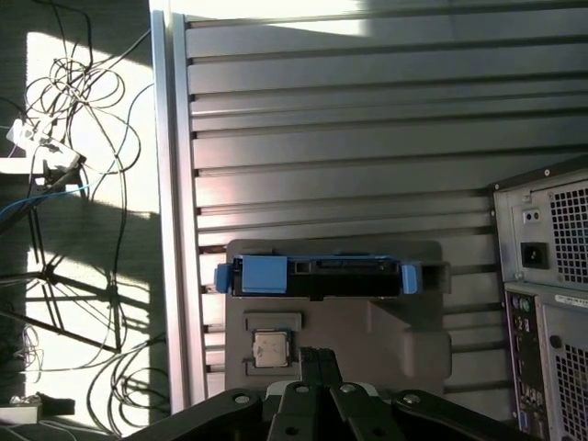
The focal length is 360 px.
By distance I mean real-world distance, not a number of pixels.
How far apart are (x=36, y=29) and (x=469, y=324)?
1547 mm

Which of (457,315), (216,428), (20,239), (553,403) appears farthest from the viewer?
(20,239)

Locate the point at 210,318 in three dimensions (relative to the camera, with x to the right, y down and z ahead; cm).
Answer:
(-8.4, 9.4, 36.8)

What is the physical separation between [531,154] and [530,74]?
8.8 cm

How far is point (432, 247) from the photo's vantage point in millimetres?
374

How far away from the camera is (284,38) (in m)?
0.384

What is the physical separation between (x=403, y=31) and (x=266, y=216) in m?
0.247

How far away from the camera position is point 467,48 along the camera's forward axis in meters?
0.388

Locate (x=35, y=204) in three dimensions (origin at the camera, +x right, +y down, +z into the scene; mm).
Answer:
(-778, -63, 1080)

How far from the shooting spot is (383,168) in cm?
37.9

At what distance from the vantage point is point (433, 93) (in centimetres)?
38.4

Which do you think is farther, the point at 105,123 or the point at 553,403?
the point at 105,123

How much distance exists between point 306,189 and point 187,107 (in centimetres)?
15.0

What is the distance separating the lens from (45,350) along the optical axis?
118.0cm

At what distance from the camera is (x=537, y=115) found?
385 mm

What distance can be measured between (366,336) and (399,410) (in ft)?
0.889

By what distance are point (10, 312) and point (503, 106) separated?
3.942ft

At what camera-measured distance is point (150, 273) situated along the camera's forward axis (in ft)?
3.946

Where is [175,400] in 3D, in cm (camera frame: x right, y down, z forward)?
(-11.8, 17.5, 36.1)

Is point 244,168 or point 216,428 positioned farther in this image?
point 244,168

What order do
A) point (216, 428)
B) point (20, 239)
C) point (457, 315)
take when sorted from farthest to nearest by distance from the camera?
point (20, 239)
point (457, 315)
point (216, 428)

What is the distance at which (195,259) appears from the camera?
36.9cm

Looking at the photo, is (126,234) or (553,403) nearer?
(553,403)
